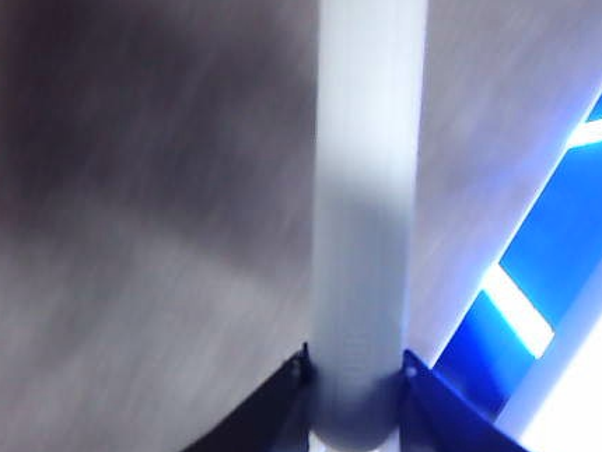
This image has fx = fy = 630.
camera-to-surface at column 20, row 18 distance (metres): 0.20
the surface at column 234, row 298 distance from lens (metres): 0.21
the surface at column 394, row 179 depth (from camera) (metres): 0.11
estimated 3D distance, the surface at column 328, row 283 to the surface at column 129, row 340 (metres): 0.12
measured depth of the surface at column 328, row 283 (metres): 0.11
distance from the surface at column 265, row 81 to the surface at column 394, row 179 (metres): 0.11
